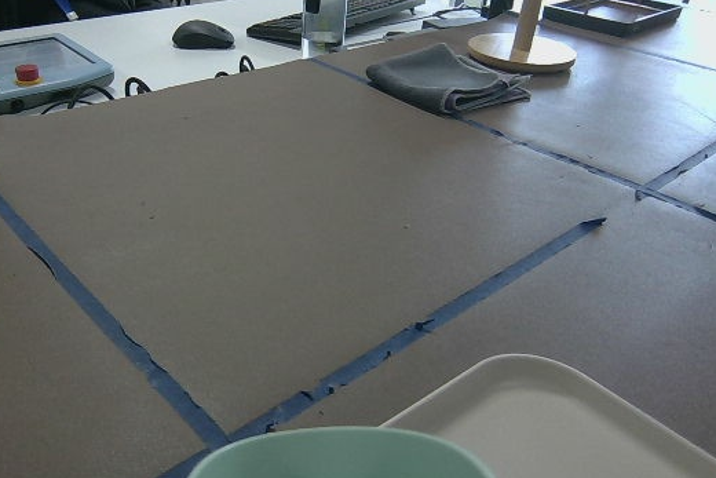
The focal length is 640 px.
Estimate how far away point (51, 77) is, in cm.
86.1
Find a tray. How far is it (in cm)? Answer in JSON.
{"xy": [610, 13], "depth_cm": 98.2}
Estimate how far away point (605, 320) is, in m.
0.35
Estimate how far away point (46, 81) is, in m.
0.85
